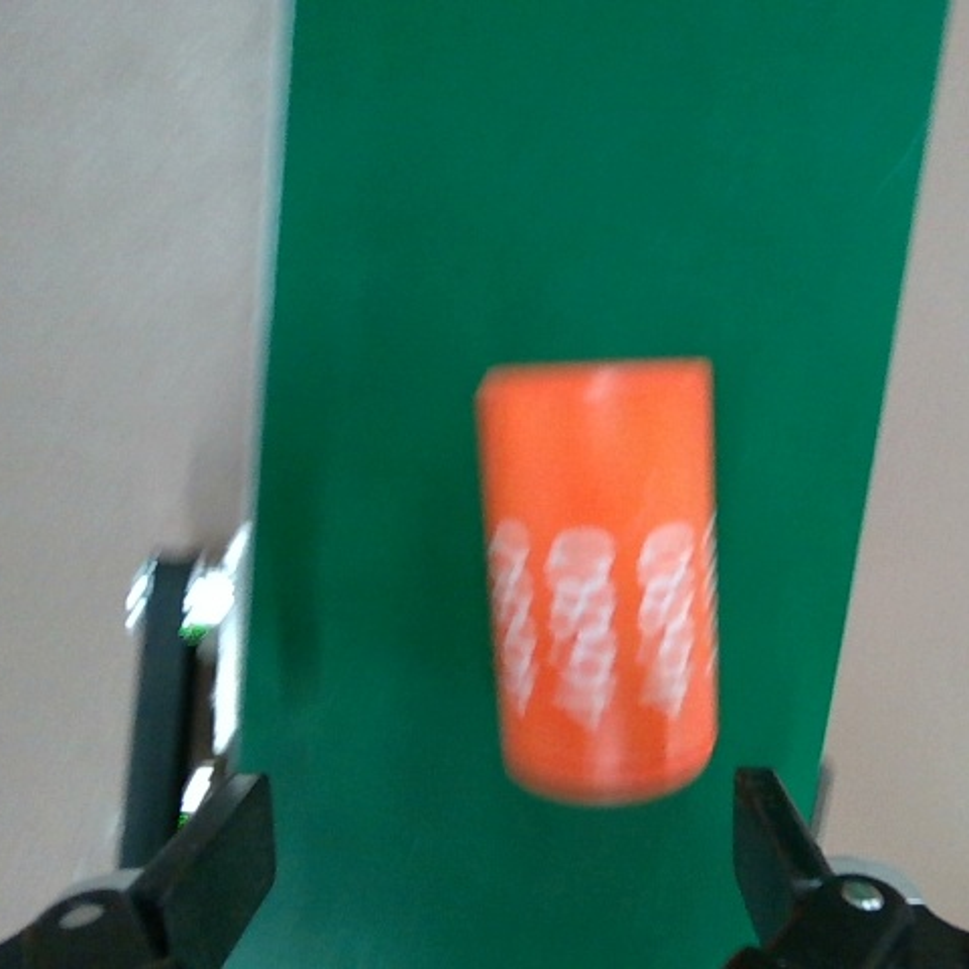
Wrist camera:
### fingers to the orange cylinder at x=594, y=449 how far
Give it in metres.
0.074

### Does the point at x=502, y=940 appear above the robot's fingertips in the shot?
no

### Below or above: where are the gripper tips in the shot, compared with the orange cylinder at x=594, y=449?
below

